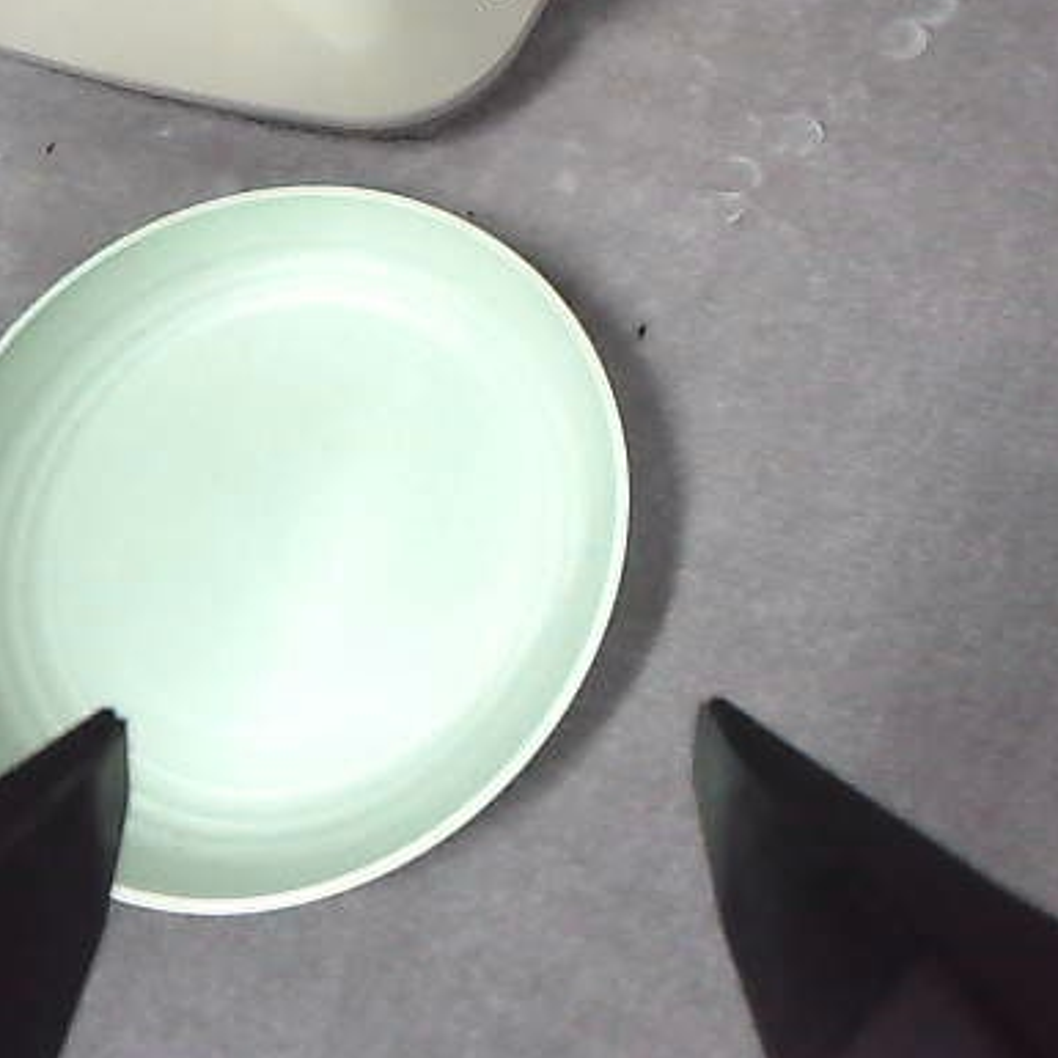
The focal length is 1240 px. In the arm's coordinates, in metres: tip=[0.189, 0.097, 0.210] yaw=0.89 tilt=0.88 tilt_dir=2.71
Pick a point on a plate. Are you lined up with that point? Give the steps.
Plate: at (6, 619)
Spot straight below the gripper: (639, 944)
Offset right in the picture: about -0.167 m
Offset up in the picture: about 0.085 m
Picture right, in the arm's axes = (cos(yaw), sin(yaw)) = (cos(0.89), sin(0.89)) = (0.629, 0.777)
Picture up, in the arm's axes = (-sin(yaw), cos(yaw)) = (-0.777, 0.629)
Move = offset right * picture right + offset up * picture up = -0.167 * (0.629, 0.777) + 0.085 * (-0.777, 0.629) = (-0.171, -0.076) m
New position = tip + move = (0.189, 0.097) + (-0.171, -0.076) = (0.018, 0.021) m
Distance to move = sqrt((-0.171)^2 + (-0.076)^2) = 0.187 m
Lined up (within 0.02 m)? 0.187 >= 0.02, so no
